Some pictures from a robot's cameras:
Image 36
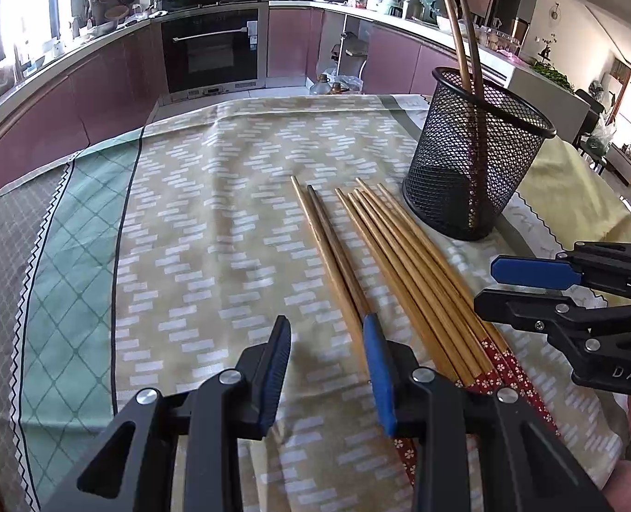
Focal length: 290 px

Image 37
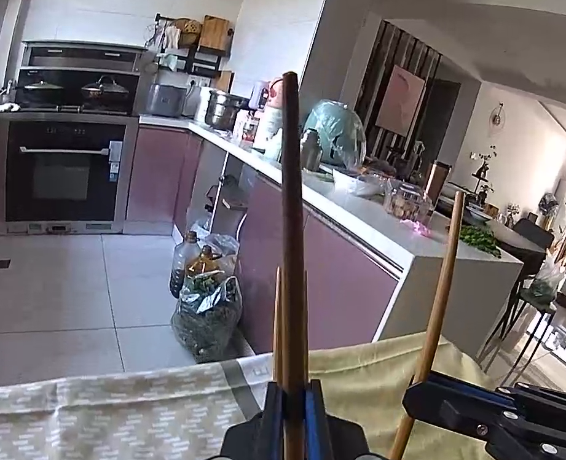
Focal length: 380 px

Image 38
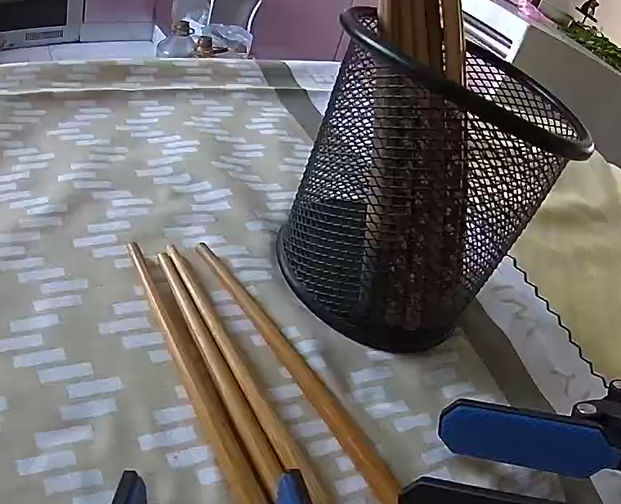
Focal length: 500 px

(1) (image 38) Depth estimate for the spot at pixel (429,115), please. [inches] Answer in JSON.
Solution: {"result_in": 5.1}
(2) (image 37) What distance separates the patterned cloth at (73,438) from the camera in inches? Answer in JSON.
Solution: {"result_in": 10.4}
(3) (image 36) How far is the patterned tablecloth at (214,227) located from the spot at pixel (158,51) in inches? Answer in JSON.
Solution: {"result_in": 89.8}
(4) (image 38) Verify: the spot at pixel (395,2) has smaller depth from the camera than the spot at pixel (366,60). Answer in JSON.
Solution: {"result": false}
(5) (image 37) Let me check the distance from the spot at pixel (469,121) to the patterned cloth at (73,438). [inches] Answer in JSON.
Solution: {"result_in": 195.3}
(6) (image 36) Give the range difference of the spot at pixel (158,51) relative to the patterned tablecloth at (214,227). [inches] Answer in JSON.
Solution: {"result_in": 51.1}
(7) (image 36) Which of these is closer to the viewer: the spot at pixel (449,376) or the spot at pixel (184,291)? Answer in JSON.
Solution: {"result": "spot at pixel (449,376)"}
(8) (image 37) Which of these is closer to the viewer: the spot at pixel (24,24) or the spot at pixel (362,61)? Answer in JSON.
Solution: {"result": "spot at pixel (24,24)"}
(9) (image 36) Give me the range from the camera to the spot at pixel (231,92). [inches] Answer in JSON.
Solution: {"result_in": 78.9}
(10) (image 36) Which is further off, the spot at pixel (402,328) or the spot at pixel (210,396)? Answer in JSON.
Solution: {"result": "spot at pixel (402,328)"}
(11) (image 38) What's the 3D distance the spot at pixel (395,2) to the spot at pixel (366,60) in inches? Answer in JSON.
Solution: {"result_in": 1.8}
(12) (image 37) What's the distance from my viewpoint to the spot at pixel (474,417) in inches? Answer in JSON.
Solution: {"result_in": 5.0}
